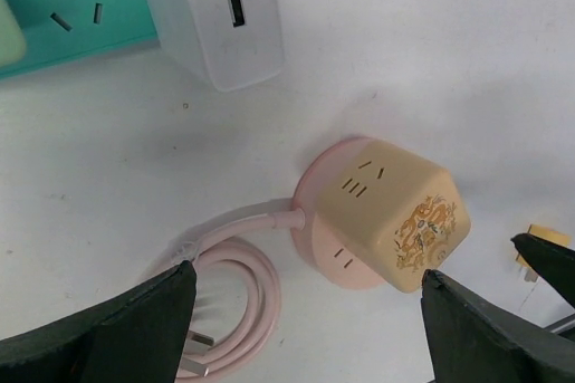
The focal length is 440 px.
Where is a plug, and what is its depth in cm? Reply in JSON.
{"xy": [389, 206], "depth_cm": 21.4}
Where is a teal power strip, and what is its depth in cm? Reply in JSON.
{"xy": [78, 5], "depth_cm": 16.3}
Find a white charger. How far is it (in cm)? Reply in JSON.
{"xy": [212, 3], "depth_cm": 13.9}
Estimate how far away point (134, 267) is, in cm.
24.3
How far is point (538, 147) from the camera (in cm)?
40.4
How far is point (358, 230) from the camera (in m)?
0.219
